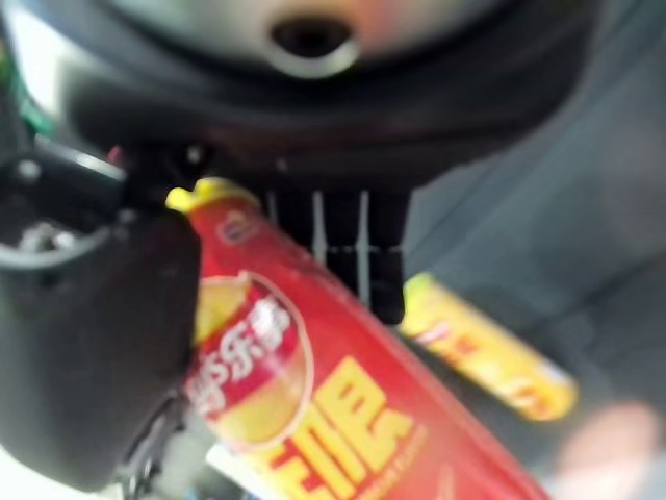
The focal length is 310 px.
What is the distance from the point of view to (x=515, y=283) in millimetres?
426

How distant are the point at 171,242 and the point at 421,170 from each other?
0.181ft

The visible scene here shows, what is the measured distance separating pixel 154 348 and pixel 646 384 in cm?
40.0

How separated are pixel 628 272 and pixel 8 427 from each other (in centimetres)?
50.5

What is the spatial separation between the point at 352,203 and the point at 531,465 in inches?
15.01

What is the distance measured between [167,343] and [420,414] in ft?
0.213

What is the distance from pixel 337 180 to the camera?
7.9cm

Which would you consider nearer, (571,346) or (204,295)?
(204,295)

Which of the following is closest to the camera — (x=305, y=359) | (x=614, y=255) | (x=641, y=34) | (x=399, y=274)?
(x=305, y=359)

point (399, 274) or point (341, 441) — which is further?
point (399, 274)

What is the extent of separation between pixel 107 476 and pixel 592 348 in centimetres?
45.7

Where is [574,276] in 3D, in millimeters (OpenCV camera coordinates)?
(300, 20, 389)

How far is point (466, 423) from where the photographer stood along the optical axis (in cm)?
8.8

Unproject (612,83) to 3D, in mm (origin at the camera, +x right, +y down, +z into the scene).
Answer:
(271, -171, 300)

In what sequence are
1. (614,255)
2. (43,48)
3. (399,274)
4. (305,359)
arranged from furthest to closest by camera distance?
(614,255), (399,274), (305,359), (43,48)

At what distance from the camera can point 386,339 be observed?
0.088m

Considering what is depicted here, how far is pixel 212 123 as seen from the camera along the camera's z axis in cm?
5.3

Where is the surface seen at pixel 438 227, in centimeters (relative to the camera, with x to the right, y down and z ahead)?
(14.7, -4.6, 43.3)

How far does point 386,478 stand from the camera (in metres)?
0.078

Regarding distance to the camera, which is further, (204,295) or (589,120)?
(589,120)

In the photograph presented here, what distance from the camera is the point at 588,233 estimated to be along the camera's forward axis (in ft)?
1.189

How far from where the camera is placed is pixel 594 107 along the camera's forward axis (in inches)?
12.36

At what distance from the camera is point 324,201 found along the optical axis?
109mm
